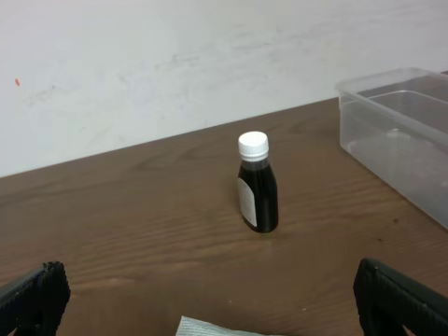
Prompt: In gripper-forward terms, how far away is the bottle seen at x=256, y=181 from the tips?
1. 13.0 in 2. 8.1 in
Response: 2

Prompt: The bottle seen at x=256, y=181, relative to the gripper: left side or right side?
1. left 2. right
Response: 2

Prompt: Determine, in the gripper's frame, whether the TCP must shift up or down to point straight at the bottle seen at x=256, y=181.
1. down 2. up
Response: 1

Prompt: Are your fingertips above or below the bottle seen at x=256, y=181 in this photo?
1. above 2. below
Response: 2

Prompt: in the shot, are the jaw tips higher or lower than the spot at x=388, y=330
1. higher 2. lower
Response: 1

